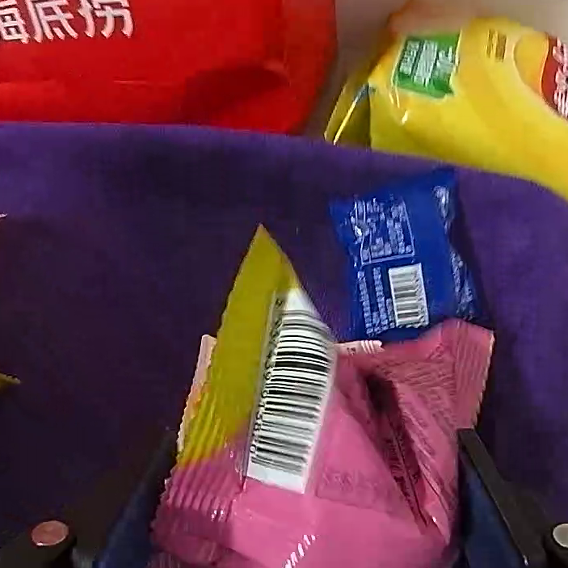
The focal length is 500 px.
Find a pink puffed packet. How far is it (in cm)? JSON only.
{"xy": [303, 523], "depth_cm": 8.3}
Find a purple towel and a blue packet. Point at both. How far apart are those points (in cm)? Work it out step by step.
Purple towel: at (124, 235), depth ≈ 21.2 cm
Blue packet: at (411, 279), depth ≈ 18.1 cm
Gap across the image ≈ 12.3 cm
Depth gap = 21.2 − 18.1 = 3.1 cm
Straight-line distance = √(gap across the image² + depth gap²) = √(12.3² + 3.1²) = 12.7 cm
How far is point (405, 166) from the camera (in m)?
0.190
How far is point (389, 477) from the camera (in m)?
0.090
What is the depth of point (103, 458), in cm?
16.7
